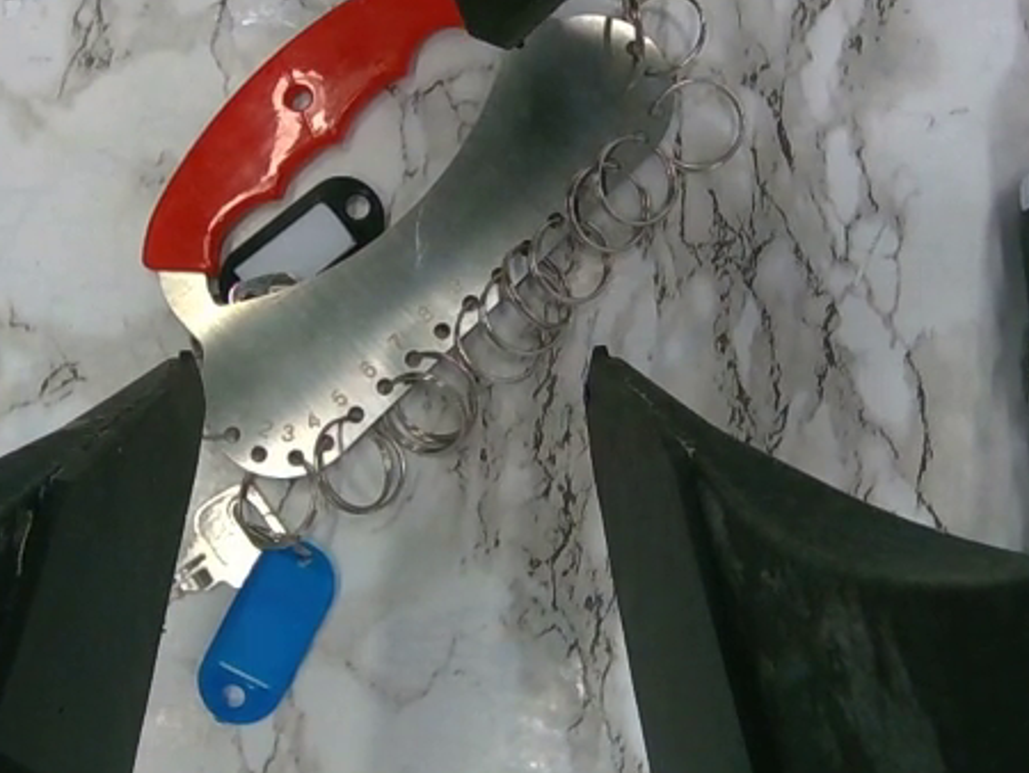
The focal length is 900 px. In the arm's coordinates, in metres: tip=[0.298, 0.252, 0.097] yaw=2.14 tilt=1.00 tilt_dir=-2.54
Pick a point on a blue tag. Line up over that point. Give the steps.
Blue tag: pixel (277, 611)
Going straight down, the gripper lands at: (423, 380)
Error right in the image ≈ -0.038 m
Error up in the image ≈ -0.058 m
Image right, in the arm's axes = (cos(yaw), sin(yaw)) = (cos(2.14), sin(2.14)) = (-0.539, 0.842)
Image up, in the arm's axes = (-sin(yaw), cos(yaw)) = (-0.842, -0.539)
Move = error right × image right + error up × image up = -0.038 × (-0.539, 0.842) + (-0.058) × (-0.842, -0.539) = (0.069, -0.001) m
Target = tip + move = (0.298, 0.252) + (0.069, -0.001) = (0.367, 0.251) m
Distance to move = √(0.069² + (-0.001)²) = 0.069 m
Lined up before the move (within 0.02 m)? 0.069 ≥ 0.02, so no
